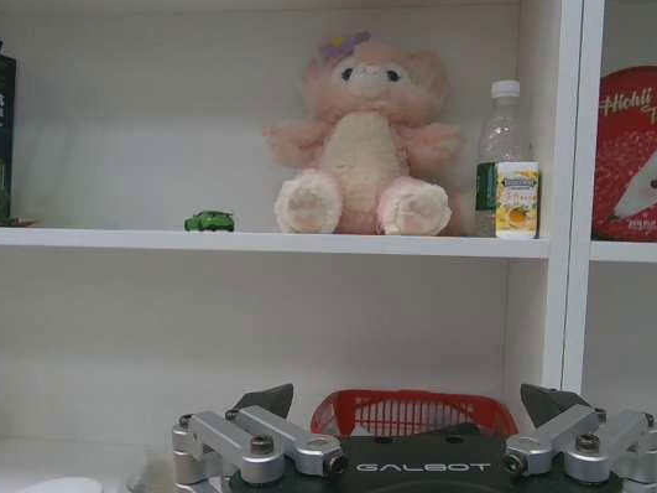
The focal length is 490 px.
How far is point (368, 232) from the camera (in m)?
0.589
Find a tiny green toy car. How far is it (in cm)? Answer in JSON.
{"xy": [206, 219], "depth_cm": 54.9}
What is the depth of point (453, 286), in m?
0.715
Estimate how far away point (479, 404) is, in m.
0.708
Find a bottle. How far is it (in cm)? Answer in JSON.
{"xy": [502, 139], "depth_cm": 55.3}
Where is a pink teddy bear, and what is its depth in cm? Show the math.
Pixel: (369, 144)
Opposite edges: (266, 131), (460, 136)
Apparent size = √((460 − 266)² + (136 − 131)²) = 194 px
Actual size ≈ 24.1 cm
Distance from the camera = focal length × actual size / apparent size = 490 × 24.1 / 194 = 60.9 cm
